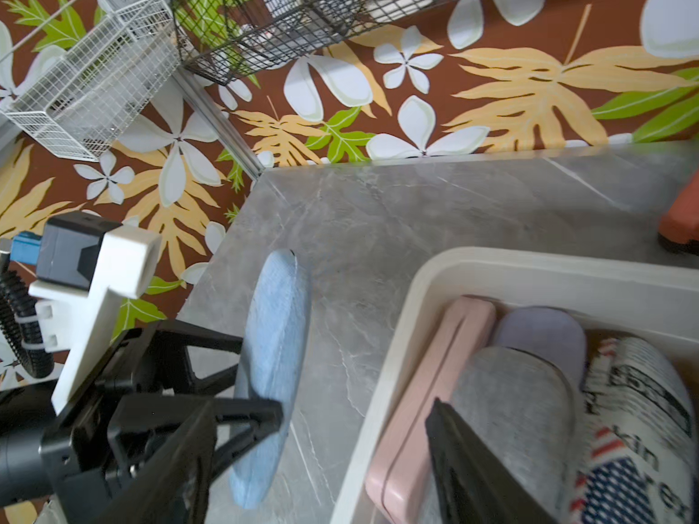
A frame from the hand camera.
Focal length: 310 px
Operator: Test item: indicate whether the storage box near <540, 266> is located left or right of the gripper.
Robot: Right
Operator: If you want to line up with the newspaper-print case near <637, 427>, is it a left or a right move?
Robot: Right
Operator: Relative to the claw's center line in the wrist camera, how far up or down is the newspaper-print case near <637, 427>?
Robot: 0.068 metres down
